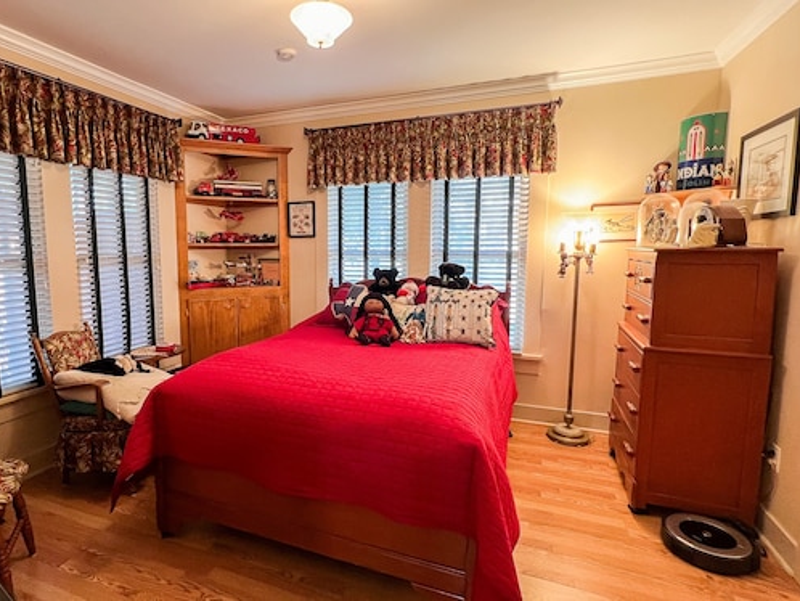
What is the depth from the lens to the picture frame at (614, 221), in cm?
328.3
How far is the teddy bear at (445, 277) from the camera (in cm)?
330.2
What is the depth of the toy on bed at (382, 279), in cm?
345.1
